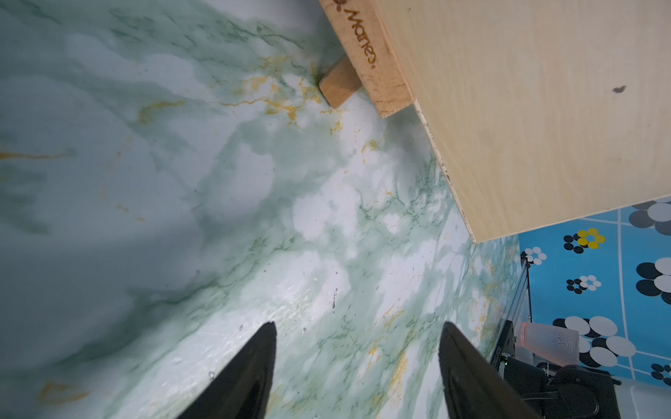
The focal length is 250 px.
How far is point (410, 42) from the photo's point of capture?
0.394 feet

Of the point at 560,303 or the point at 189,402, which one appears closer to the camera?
the point at 189,402

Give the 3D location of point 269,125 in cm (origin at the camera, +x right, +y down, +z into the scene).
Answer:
(-3.5, -4.3, 13.3)

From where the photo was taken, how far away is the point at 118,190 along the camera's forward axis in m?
0.095

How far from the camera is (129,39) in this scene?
9.5cm

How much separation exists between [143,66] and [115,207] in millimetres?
51

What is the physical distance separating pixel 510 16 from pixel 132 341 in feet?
0.671

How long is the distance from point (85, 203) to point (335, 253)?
0.387ft

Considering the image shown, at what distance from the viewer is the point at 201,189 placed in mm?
112

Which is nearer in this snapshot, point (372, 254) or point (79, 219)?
point (79, 219)

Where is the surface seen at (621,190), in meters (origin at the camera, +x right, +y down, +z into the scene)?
(0.194, -0.012, 0.153)

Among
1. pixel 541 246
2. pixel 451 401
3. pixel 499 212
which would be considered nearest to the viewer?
pixel 451 401

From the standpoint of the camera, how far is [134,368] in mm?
100

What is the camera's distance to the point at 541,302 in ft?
2.051

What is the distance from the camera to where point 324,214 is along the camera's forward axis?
16.0 cm

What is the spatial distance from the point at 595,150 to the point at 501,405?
16.4 cm

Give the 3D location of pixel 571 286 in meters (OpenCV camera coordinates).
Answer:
(0.574, 0.177, 0.566)

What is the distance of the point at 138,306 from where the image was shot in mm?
100

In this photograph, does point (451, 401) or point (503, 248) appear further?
point (503, 248)

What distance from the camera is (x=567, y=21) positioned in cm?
10.4

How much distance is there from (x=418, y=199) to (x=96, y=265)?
224 mm

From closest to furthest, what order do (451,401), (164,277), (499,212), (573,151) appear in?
(451,401), (164,277), (573,151), (499,212)

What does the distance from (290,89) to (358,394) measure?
0.658ft
